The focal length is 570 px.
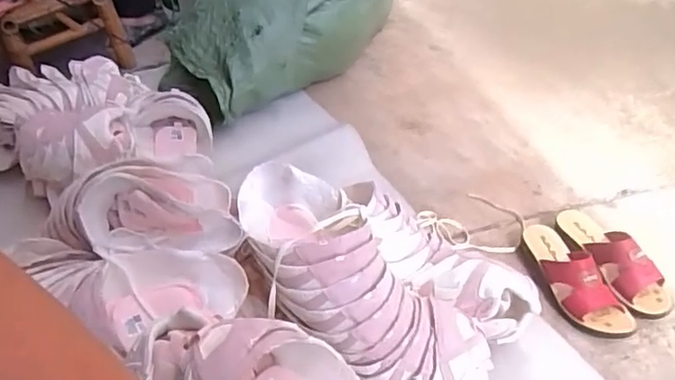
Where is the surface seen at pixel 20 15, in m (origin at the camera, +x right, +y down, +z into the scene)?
(-0.749, -0.411, 1.292)

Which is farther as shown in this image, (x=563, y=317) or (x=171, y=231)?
(x=563, y=317)

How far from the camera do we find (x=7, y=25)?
128.9cm

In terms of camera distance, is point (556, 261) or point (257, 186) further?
point (556, 261)

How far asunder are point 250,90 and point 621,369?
0.874 metres

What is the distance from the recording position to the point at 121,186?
792 millimetres

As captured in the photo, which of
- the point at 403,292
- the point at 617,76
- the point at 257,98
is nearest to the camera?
the point at 403,292

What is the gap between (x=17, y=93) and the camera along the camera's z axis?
3.837ft

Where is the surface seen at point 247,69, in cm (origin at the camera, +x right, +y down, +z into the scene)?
(-19.8, -26.4, 122.7)

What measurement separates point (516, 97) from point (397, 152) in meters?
0.366

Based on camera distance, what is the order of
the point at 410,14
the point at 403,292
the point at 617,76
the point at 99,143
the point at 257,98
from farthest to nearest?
the point at 410,14 > the point at 617,76 > the point at 257,98 > the point at 99,143 > the point at 403,292

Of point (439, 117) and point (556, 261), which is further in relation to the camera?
point (439, 117)

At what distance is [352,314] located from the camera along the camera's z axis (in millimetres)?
733

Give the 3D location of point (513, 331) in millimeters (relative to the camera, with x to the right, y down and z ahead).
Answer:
(252, 202, 842)

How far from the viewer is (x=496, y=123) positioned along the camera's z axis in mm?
1330

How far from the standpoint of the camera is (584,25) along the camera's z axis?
5.463 ft

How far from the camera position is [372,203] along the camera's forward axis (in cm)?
83.6

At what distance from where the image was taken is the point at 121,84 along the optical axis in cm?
124.5

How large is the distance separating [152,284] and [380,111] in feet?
2.634

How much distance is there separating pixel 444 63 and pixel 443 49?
0.074 meters

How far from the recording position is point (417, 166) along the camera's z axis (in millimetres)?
1213

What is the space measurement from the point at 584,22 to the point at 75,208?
4.918 feet

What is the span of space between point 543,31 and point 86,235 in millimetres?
1385
